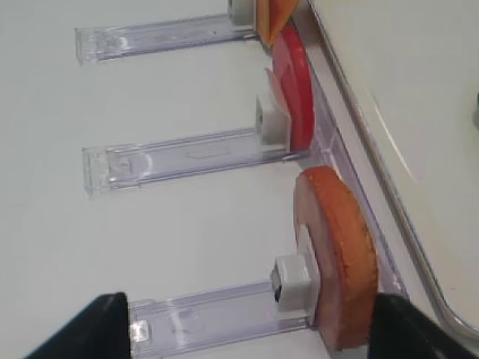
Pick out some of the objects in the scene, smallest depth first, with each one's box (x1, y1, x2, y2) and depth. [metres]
1. toy bread slice: [294, 166, 378, 350]; 0.250 m
2. red toy tomato slice: [272, 24, 315, 152]; 0.355 m

